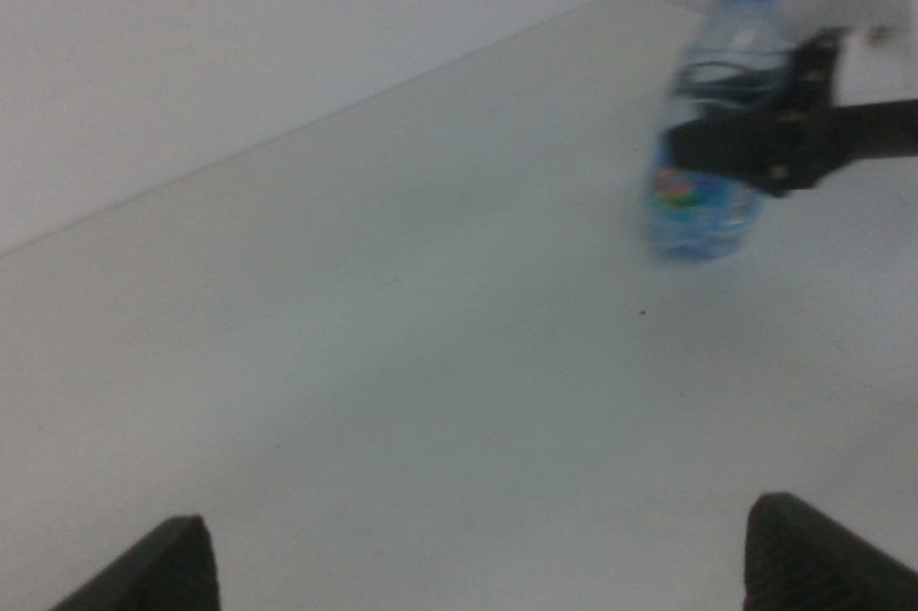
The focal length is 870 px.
<question>Operator question: is the bottle on the right of the gripper? Return a boolean.</question>
<answer>true</answer>
<question>Along the tool's pointing axis, how far past the tip is the bottle? [centimetres]</question>
<answer>36.2 centimeters</answer>
